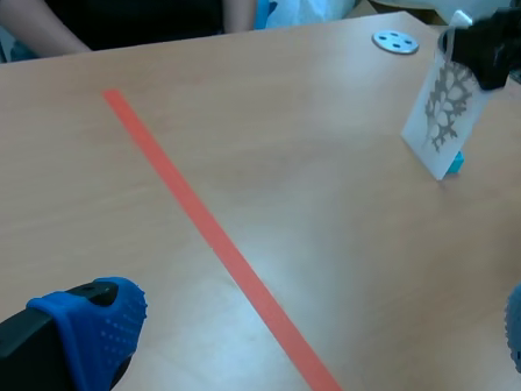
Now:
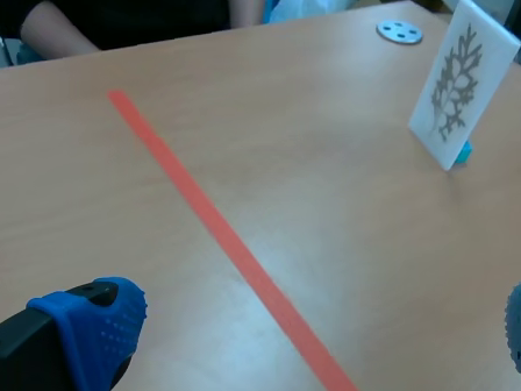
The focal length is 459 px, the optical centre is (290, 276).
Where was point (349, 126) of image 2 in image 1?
[343, 133]
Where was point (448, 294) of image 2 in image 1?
[438, 303]
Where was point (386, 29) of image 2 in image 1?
[382, 39]
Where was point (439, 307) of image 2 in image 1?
[428, 315]
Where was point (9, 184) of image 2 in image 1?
[1, 182]
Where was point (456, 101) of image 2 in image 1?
[449, 112]
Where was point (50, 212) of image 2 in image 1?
[42, 212]
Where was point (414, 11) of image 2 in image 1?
[409, 21]
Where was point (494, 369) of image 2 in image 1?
[482, 377]
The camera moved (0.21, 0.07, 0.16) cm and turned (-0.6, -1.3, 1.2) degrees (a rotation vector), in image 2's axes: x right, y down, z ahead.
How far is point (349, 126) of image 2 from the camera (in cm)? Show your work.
Same point in image 1: (343, 133)
Lens distortion: small
With the camera's turn undone = (343, 133) rotated by (0.6, 1.3, -1.2) degrees = (351, 126)
Disparity in x = 351 − 349 = 2 px, too small to triangulate
Depth by eye ≈ 52.3 cm
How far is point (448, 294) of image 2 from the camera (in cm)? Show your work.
Same point in image 1: (438, 303)
Lens distortion: small
With the camera's turn undone = (438, 303) rotated by (0.6, 1.3, -1.2) degrees = (450, 295)
Disparity in x = 450 − 448 = 2 px, too small to triangulate
Depth by eye ≈ 39.2 cm
